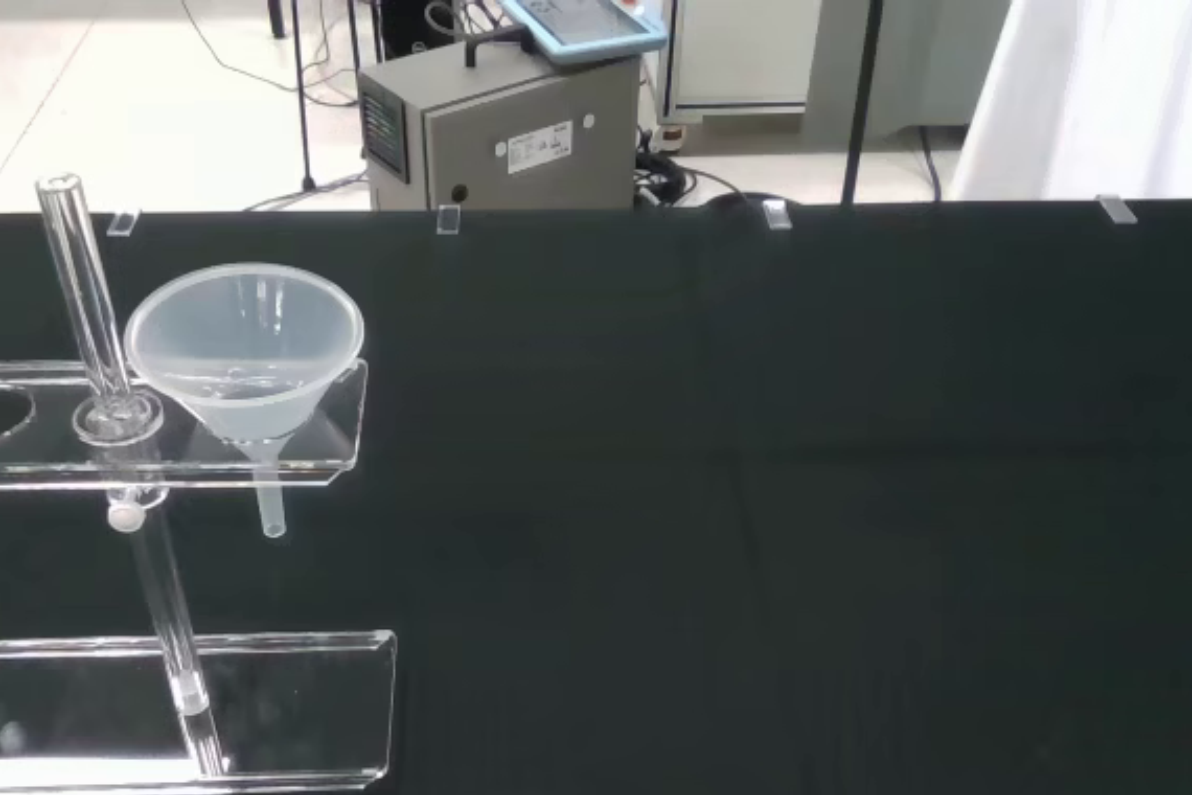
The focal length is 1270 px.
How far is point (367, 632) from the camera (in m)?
0.682
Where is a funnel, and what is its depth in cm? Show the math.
Position in the image: (247, 367)
Edges: (203, 424), (355, 301)
Size in the image = √((355 - 203)² + (424 - 301)²) = 196 px
Physical size ≈ 7.6 cm
Distance = focal length · physical size / size in the image = 1270 · 7.6 / 196 = 49.2 cm
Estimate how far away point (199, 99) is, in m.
3.001
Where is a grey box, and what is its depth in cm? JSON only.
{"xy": [509, 130], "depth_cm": 210.8}
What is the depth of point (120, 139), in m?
2.841
